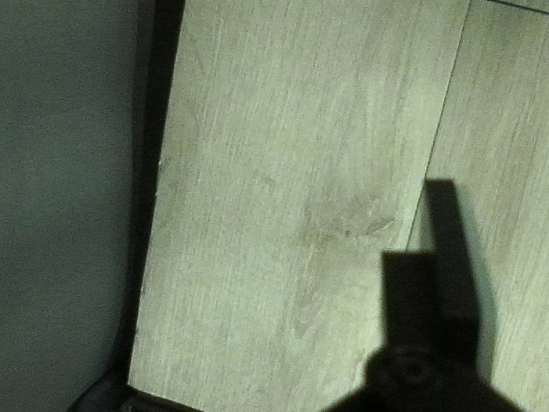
Which one is deeper in the image, the spot at pixel x=473, y=157 or the spot at pixel x=223, y=383?
The spot at pixel x=223, y=383
For this image, determine the depth of the spot at pixel x=62, y=58.
45.4 cm
Give the 3D distance separating the spot at pixel x=205, y=88 and the spot at pixel x=371, y=389.
40.8 cm
